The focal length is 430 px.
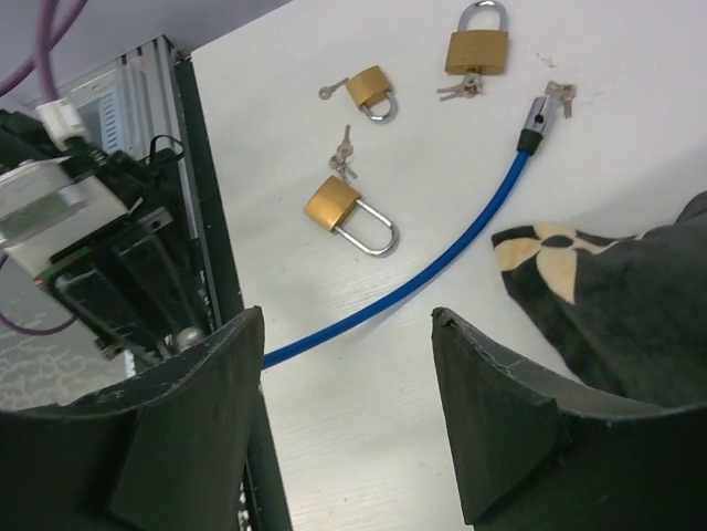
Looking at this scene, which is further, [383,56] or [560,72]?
[383,56]

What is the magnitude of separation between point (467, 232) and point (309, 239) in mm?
183

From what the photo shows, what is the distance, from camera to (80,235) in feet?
0.777

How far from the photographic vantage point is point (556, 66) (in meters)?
0.488

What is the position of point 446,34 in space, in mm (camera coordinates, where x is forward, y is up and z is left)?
(537, 291, -117)

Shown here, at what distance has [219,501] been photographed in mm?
97

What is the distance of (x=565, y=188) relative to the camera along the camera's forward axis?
452 millimetres

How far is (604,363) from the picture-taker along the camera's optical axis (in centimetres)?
35.1

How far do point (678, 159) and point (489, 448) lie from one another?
0.476m

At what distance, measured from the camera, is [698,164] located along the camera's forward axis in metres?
0.424

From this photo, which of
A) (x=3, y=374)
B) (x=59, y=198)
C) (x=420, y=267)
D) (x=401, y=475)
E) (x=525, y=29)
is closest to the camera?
(x=59, y=198)

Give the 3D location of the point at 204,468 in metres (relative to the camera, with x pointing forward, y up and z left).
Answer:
(0.087, -0.041, 0.030)

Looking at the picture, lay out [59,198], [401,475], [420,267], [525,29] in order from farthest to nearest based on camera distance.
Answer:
[525,29] > [420,267] > [401,475] > [59,198]

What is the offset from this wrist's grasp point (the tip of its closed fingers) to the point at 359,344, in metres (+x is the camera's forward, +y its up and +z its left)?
(0.319, -0.067, -0.009)

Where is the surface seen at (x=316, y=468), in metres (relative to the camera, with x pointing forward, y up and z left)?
(0.448, -0.210, 0.039)

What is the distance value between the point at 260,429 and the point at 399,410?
161mm

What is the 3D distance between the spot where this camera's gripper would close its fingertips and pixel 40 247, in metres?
0.182

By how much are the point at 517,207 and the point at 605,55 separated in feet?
0.665

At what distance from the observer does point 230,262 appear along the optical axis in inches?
21.33

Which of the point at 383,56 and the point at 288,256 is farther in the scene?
the point at 383,56

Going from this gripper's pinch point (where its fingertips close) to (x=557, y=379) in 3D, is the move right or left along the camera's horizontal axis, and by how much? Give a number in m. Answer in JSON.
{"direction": "right", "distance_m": 0.042}

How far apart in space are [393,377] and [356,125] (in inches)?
12.10

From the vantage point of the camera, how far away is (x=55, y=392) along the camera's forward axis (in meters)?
0.554

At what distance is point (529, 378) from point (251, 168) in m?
0.532

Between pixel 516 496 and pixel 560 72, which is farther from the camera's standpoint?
pixel 560 72

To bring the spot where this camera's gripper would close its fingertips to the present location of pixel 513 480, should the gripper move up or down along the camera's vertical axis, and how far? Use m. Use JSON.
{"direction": "down", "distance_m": 0.021}

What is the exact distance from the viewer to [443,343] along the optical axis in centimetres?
13.1
